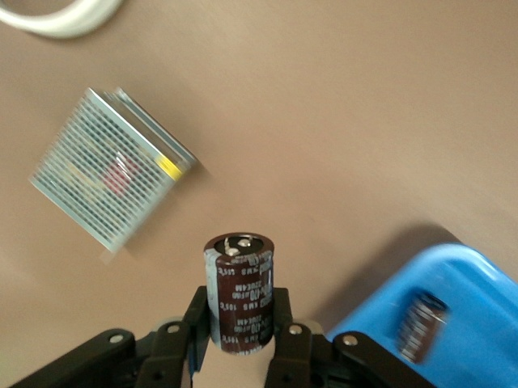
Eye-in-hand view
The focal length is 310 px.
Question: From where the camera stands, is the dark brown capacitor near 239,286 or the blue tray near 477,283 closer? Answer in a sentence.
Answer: Of the two, the dark brown capacitor near 239,286 and the blue tray near 477,283, the one nearest the camera is the dark brown capacitor.

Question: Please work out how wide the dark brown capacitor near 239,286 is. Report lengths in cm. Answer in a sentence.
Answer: To grasp the dark brown capacitor near 239,286, the gripper must open about 2.8 cm.

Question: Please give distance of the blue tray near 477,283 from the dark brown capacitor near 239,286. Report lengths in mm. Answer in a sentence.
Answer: The distance separating the blue tray near 477,283 and the dark brown capacitor near 239,286 is roughly 276 mm.

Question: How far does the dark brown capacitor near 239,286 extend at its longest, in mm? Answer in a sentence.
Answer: Taking its longest dimension, the dark brown capacitor near 239,286 measures about 53 mm.

